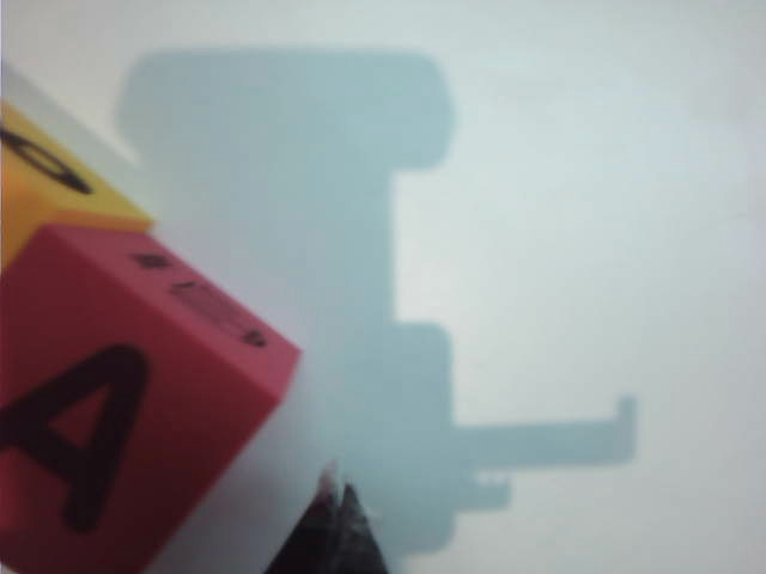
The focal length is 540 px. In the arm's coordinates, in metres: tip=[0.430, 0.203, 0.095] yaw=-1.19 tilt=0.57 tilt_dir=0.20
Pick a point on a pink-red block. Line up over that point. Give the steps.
Pink-red block: at (139, 376)
Spot straight below the gripper: (336, 421)
Offset right in the picture ≈ -0.035 m
Offset up in the picture ≈ 0.021 m
Picture right, in the arm's axes = (cos(yaw), sin(yaw)) = (cos(-1.19), sin(-1.19)) = (0.372, -0.928)
Picture up, in the arm's axes = (-sin(yaw), cos(yaw)) = (0.928, 0.372)
Move = offset right · picture right + offset up · picture up = -0.035 · (0.372, -0.928) + 0.021 · (0.928, 0.372) = (0.006, 0.040) m
Target = tip + move = (0.430, 0.203) + (0.006, 0.040) = (0.436, 0.243) m
Length of the move = √(0.006² + 0.040²) = 0.040 m
Lined up before moving (within 0.02 m)? 0.040 ≥ 0.02, so no
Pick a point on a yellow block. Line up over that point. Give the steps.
Yellow block: at (49, 185)
Spot straight below the gripper: (336, 421)
Offset right in the picture ≈ -0.053 m
Offset up in the picture ≈ 0.055 m
Picture right, in the arm's axes = (cos(yaw), sin(yaw)) = (cos(-1.19), sin(-1.19)) = (0.372, -0.928)
Picture up, in the arm's axes = (-sin(yaw), cos(yaw)) = (0.928, 0.372)
Move = offset right · picture right + offset up · picture up = -0.053 · (0.372, -0.928) + 0.055 · (0.928, 0.372) = (0.031, 0.070) m
Target = tip + move = (0.430, 0.203) + (0.031, 0.070) = (0.461, 0.273) m
Length of the move = √(0.031² + 0.070²) = 0.077 m
Lined up before moving (within 0.02 m)? 0.077 ≥ 0.02, so no
